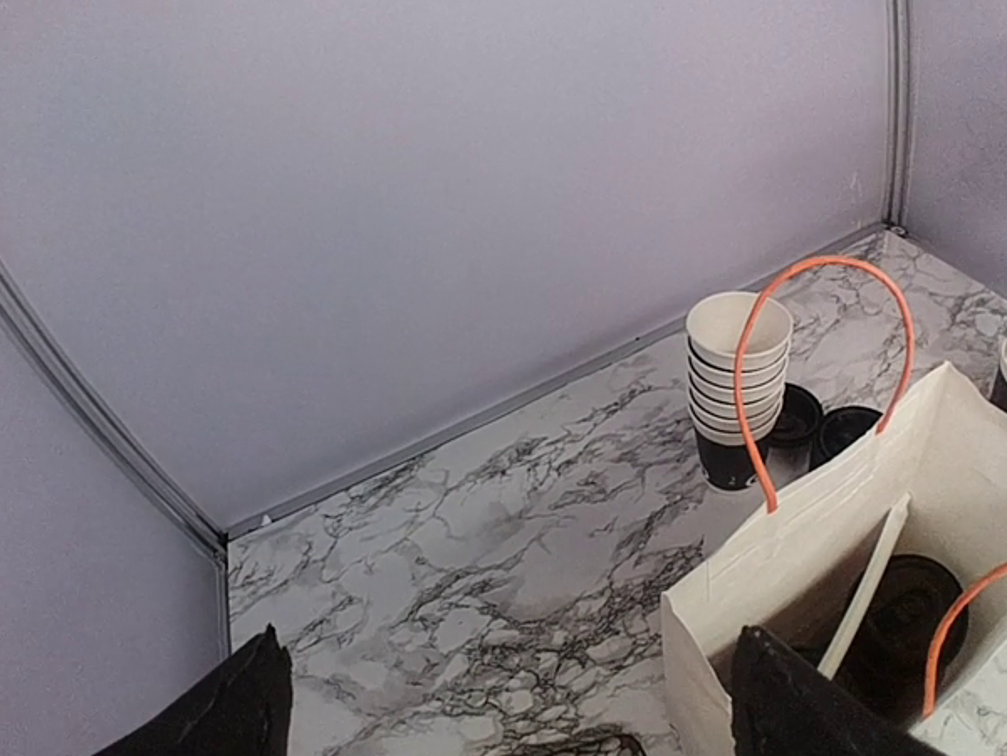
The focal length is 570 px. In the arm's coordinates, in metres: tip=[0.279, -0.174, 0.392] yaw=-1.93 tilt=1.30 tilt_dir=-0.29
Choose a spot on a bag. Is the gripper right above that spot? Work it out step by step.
Bag: at (947, 451)
Where the gripper would land: below the picture
Offset right in the picture ≈ 0.225 m
Offset up in the picture ≈ 0.132 m
Picture right, in the arm's axes = (cos(yaw), sin(yaw)) = (cos(-1.93), sin(-1.93)) = (-0.352, -0.936)
Picture up, in the arm's axes = (-sin(yaw), cos(yaw)) = (0.936, -0.352)
Move = offset right × picture right + offset up × picture up = 0.225 × (-0.352, -0.936) + 0.132 × (0.936, -0.352) = (0.044, -0.257) m
New position = tip + move = (0.279, -0.174) + (0.044, -0.257) = (0.323, -0.431) m
Distance to move = √(0.044² + (-0.257)²) = 0.261 m
Lined up (within 0.02 m)? 0.261 ≥ 0.02, so no
